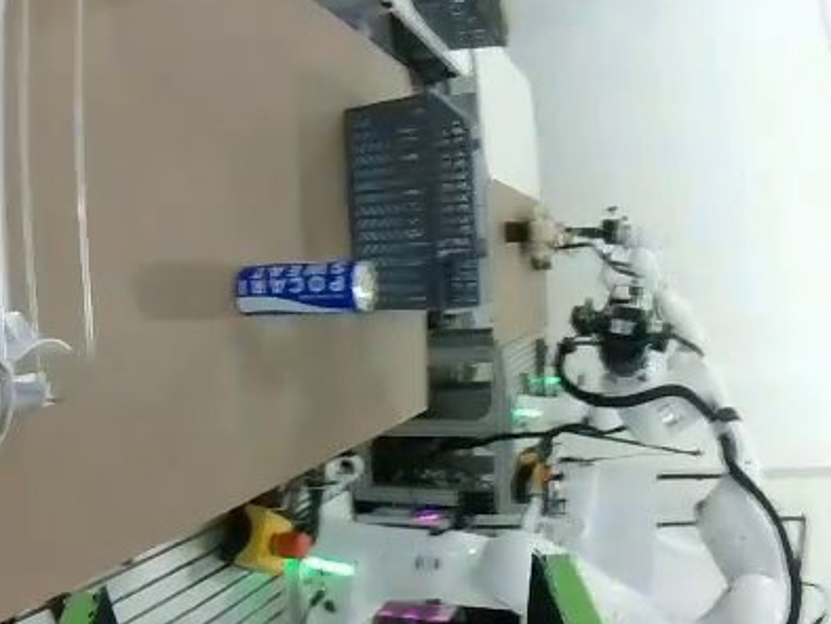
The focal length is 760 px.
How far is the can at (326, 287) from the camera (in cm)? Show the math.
True size ~ 14.3 cm
Edge pixels: (235, 287), (376, 287)
Size in the image = 376 - 235 = 141 px
Distance = focal length * true size / size in the image = 760 * 14.3 / 141 = 77.1 cm
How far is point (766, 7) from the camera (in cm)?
356.6
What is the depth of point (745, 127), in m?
3.757
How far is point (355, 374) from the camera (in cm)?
102.9
